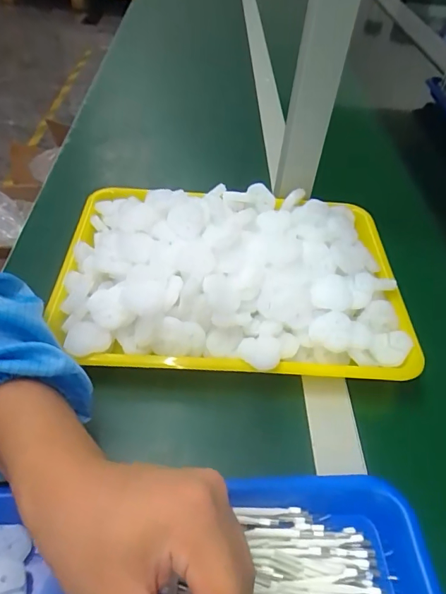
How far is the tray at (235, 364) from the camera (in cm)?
43.1
